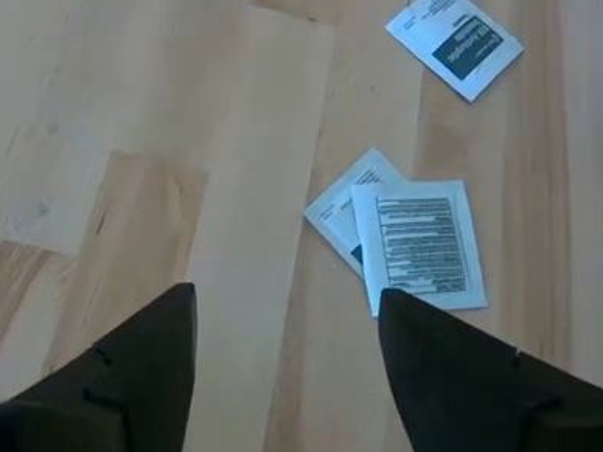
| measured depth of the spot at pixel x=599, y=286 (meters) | 0.238 |
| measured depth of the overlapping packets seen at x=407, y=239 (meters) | 0.223 |
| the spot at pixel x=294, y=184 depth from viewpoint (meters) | 0.222 |
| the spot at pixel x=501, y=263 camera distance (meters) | 0.231 |
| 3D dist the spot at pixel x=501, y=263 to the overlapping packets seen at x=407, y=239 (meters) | 0.044 |
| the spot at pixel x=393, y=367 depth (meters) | 0.101 |
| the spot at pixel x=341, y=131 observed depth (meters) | 0.234 |
